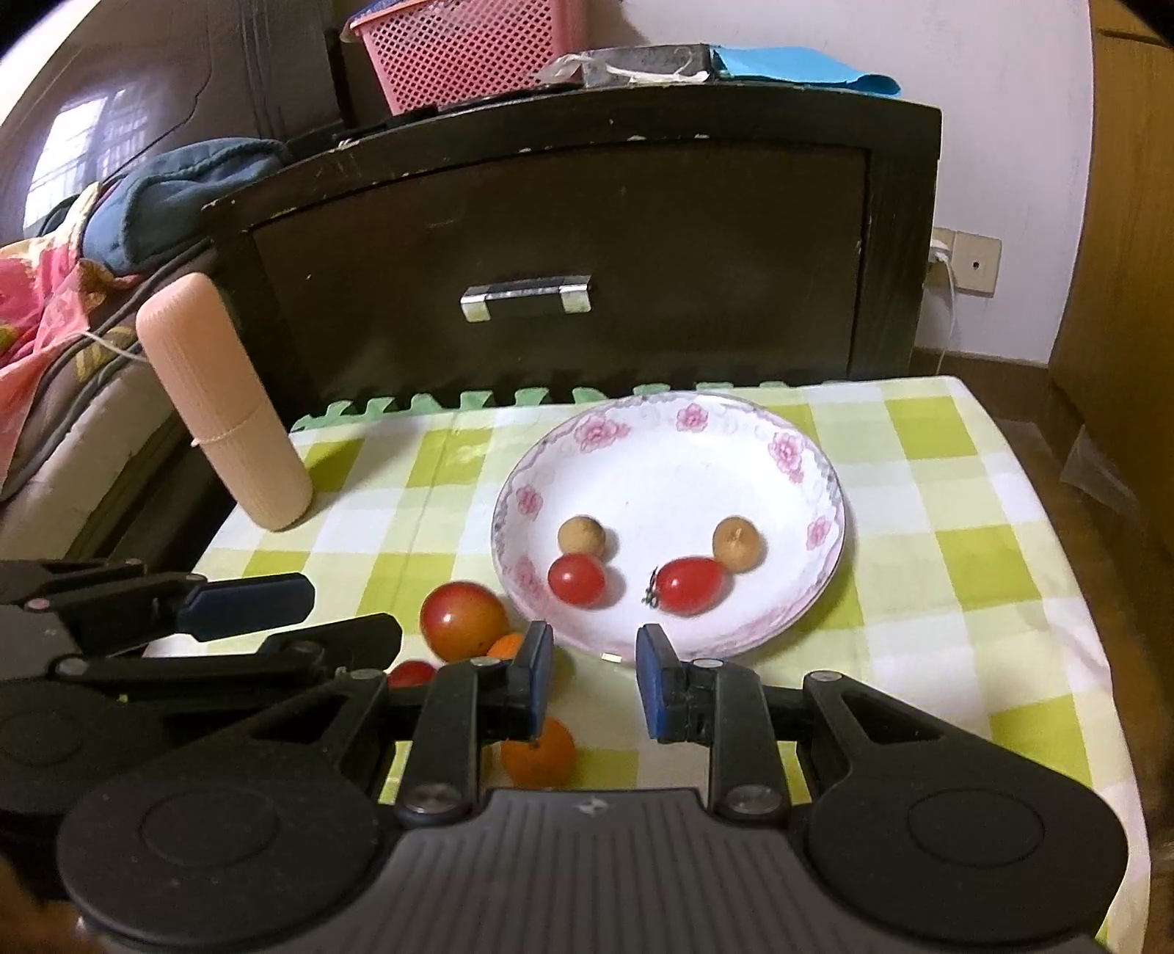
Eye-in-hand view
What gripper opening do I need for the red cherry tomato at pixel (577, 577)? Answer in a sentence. Edge to edge, the red cherry tomato at pixel (577, 577) spans 1.1 inches.
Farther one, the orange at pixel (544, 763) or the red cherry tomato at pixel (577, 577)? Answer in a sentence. Ranking the orange at pixel (544, 763) and the red cherry tomato at pixel (577, 577) by depth, the farther comes out as the red cherry tomato.
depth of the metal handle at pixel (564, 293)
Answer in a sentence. The distance from the camera to the metal handle at pixel (564, 293) is 13.4 inches.
